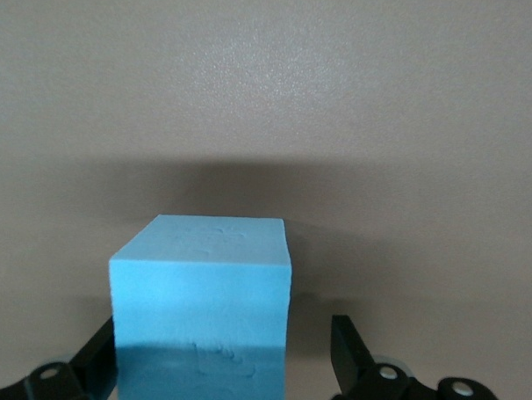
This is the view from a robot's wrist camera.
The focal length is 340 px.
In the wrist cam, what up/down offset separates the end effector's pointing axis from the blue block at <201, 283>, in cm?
Up 3.8 cm

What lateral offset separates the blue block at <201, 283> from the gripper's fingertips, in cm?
Left 0.6 cm

